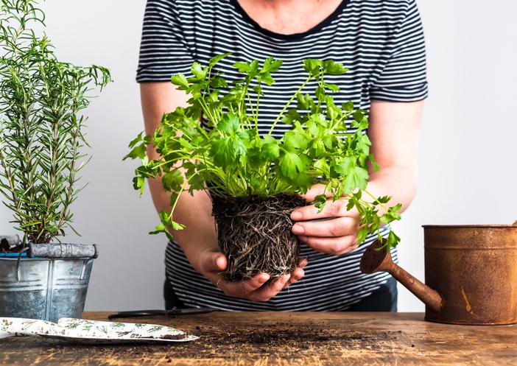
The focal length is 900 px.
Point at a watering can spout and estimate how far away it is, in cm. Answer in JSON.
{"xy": [405, 278], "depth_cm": 121.2}
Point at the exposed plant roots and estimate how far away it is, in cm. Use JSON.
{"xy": [257, 235], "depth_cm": 108.8}
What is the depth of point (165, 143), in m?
1.087
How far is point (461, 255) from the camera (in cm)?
118.6
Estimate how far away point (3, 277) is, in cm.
108.9
